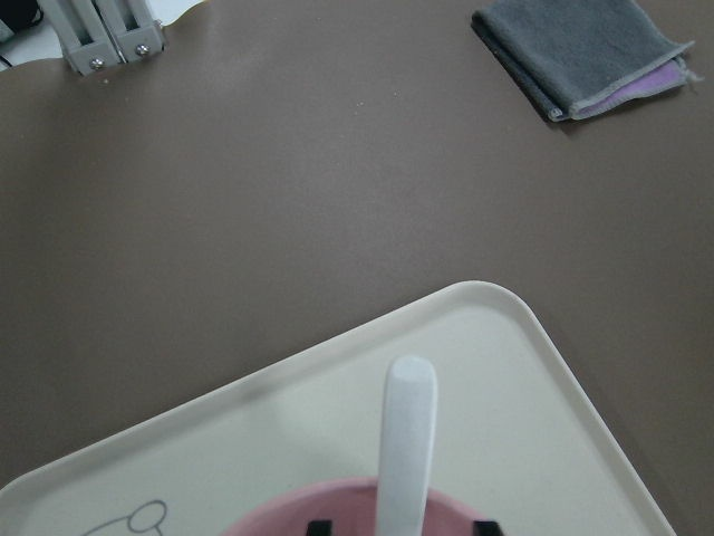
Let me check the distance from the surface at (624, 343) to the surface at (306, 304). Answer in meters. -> Somewhere around 0.185 meters.
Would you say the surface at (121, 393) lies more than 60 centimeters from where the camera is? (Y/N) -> N.
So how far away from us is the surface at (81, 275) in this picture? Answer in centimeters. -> Around 31.2 centimeters.
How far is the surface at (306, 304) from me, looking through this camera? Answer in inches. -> 12.0 inches, roughly.
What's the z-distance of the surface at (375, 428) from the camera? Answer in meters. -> 0.273 meters.
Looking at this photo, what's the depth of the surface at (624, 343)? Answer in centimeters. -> Roughly 29.6 centimeters.
